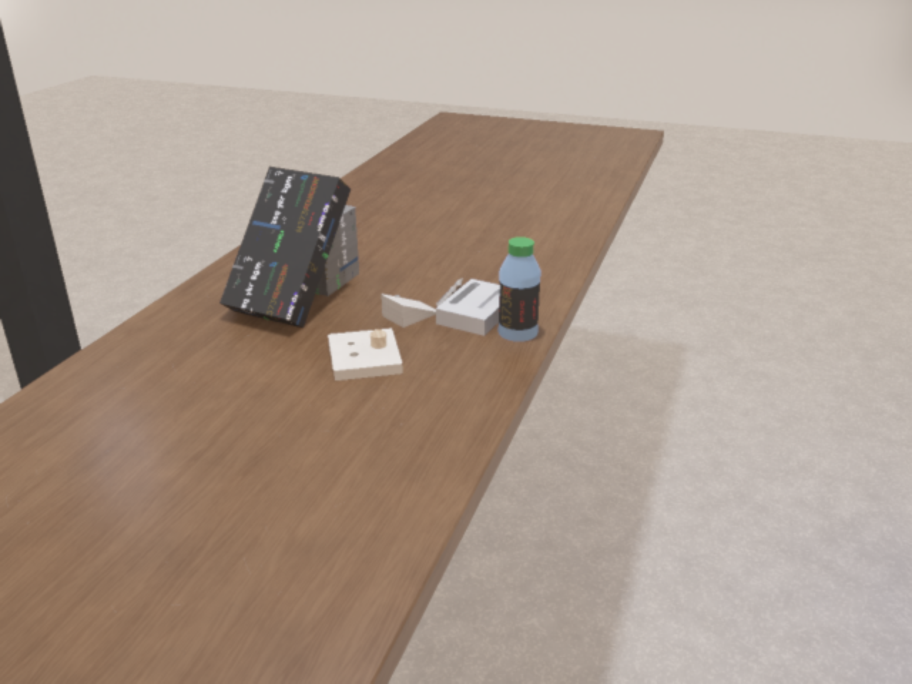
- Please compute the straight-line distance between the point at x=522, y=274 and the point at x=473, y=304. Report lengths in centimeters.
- 10.1 cm
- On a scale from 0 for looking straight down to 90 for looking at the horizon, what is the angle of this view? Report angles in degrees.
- 61°
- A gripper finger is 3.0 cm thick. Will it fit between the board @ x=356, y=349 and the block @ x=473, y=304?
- yes
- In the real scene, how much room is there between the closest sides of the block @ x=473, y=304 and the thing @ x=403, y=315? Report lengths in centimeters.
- 1.0 cm
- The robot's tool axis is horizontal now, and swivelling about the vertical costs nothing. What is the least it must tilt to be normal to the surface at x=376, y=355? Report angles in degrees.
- 89°
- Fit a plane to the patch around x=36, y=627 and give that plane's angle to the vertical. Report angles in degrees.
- 90°
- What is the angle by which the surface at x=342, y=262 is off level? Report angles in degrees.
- 90°
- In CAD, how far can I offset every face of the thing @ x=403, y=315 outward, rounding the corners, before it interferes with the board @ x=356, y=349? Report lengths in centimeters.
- 3.0 cm
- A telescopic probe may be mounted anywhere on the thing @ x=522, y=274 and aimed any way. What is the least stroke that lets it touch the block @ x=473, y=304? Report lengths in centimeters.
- 0.8 cm
